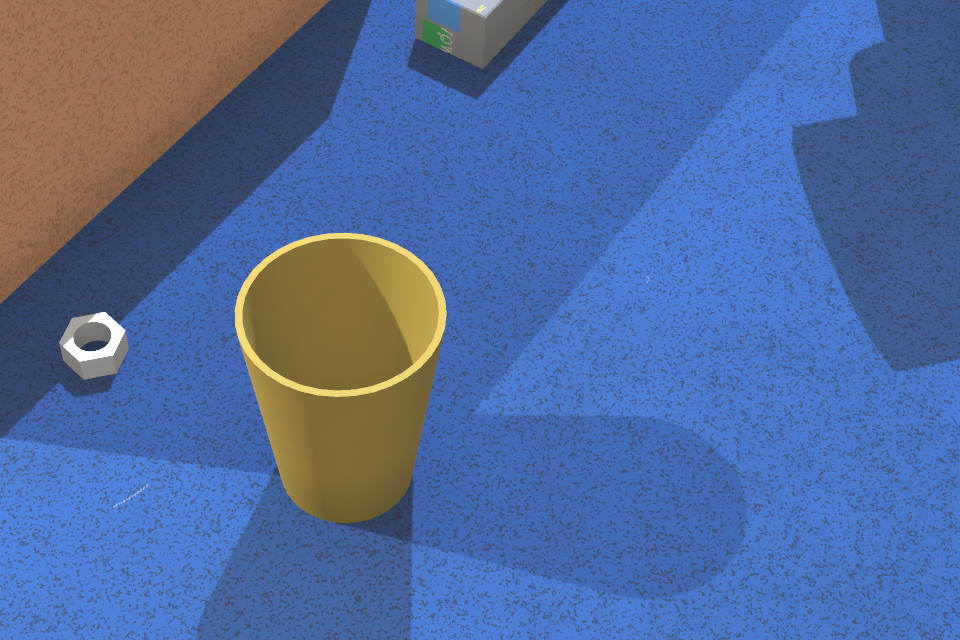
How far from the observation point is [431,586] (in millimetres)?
746

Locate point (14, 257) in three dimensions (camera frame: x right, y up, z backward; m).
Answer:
(-0.214, 0.029, -0.825)

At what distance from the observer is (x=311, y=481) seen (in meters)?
0.74

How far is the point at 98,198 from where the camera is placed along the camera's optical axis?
864 mm

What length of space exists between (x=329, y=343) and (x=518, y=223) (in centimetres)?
15.1

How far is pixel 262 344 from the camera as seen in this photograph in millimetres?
729

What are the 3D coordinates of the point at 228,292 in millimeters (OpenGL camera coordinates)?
(-118, 13, -841)

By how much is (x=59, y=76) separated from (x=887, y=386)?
398mm

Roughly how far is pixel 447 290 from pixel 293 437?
0.16 m

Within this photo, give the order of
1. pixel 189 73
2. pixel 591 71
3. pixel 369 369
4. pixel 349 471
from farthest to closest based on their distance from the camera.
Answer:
pixel 591 71
pixel 189 73
pixel 369 369
pixel 349 471

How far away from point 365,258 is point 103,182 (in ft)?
0.63

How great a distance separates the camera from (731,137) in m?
0.92

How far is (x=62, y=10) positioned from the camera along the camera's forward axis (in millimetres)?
771

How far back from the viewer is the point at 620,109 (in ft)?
3.04

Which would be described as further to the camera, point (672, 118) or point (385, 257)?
point (672, 118)

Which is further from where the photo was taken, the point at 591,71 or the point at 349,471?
the point at 591,71

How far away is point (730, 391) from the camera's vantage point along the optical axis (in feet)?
2.67
